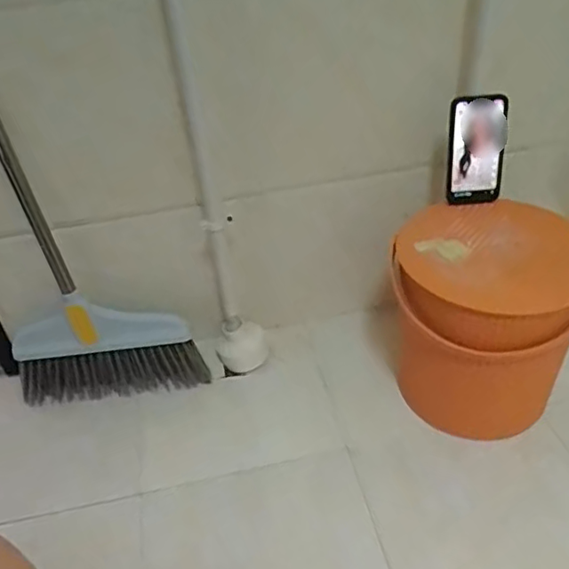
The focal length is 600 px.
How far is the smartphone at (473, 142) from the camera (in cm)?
84.9
